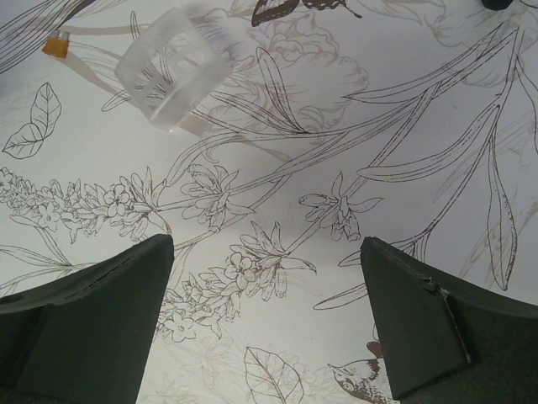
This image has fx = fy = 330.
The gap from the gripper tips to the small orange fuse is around 22.7 cm.
